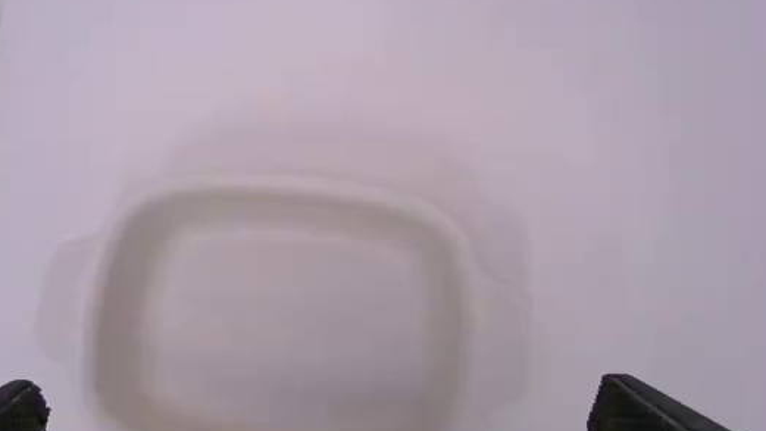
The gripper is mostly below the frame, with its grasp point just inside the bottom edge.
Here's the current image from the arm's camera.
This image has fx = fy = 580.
How far is the fingertip position from the white dish at (287, 311)? Roughly is fine.
Answer: Something like 22 centimeters.
